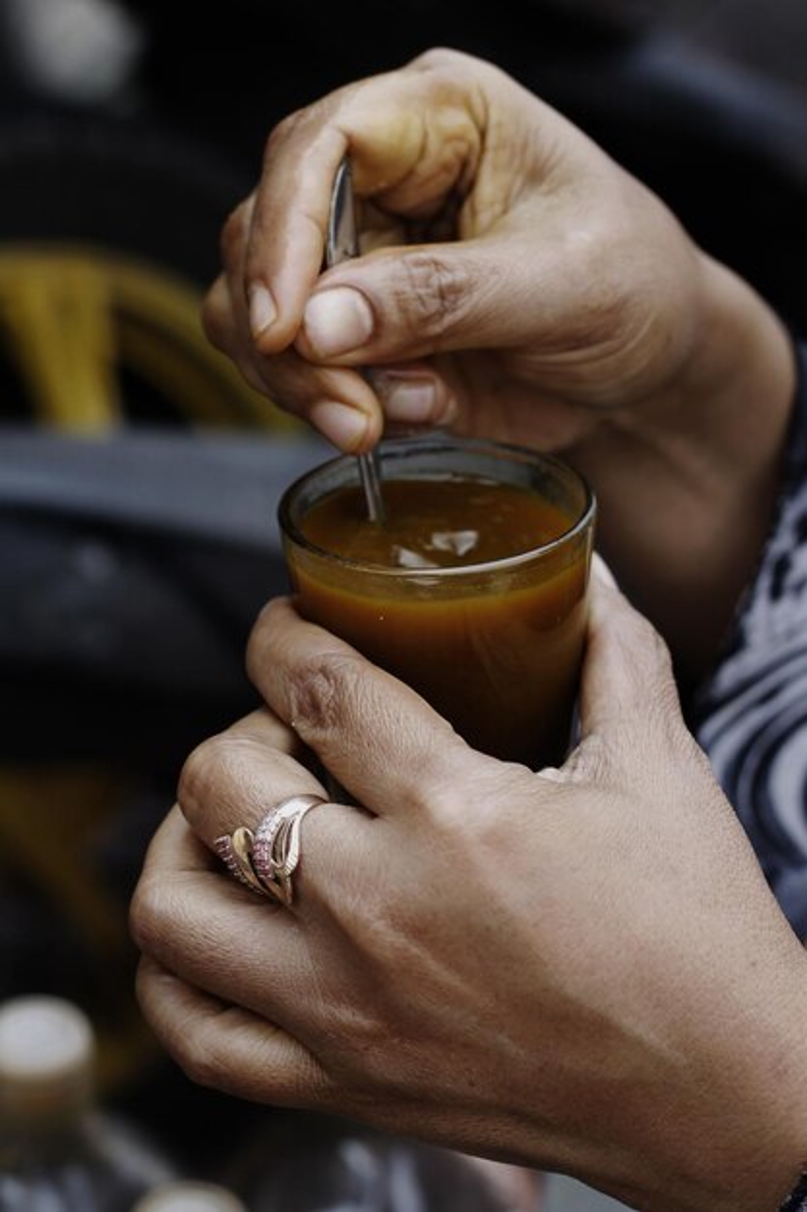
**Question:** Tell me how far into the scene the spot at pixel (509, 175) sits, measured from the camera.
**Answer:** 70.3cm

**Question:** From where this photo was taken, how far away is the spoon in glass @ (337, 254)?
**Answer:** 64.1cm

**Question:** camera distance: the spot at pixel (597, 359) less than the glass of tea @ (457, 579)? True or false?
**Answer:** False

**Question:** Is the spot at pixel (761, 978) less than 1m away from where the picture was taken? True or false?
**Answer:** True

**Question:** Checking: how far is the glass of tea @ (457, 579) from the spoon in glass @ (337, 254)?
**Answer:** 9.7cm

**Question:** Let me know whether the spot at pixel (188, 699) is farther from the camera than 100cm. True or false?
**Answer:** False

